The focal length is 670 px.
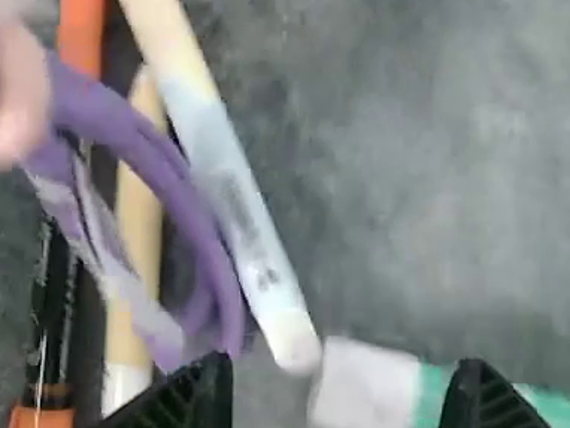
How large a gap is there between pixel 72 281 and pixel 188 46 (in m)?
0.061

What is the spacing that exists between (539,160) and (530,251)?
0.90 inches

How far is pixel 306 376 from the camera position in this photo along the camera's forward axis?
16.0 cm

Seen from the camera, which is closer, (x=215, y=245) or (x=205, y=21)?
(x=215, y=245)

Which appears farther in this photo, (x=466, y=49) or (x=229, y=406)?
(x=466, y=49)

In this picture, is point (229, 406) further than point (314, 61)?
No

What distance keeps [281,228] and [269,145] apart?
2.1cm

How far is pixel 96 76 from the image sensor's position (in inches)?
6.48

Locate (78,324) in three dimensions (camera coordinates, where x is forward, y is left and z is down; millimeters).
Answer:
(155, 48, 26)

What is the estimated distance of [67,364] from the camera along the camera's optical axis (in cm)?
15.4

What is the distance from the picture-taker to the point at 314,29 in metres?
0.173

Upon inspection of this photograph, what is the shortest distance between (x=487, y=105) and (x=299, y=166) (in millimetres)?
49

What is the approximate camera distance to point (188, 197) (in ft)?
0.478

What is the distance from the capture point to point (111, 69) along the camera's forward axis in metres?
0.171

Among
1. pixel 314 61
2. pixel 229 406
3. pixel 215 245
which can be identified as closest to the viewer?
pixel 229 406

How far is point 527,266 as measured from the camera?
16.4 cm

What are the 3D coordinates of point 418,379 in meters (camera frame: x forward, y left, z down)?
(0.145, -0.029, 0.036)

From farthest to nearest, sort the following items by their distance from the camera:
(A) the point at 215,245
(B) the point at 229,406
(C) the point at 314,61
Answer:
(C) the point at 314,61 > (A) the point at 215,245 > (B) the point at 229,406

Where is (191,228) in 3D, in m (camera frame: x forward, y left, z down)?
(0.149, 0.021, 0.003)

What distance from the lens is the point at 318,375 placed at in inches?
6.00

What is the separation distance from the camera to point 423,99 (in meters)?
0.170

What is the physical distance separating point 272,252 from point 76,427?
0.062 m

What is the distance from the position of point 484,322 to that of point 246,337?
0.190 ft
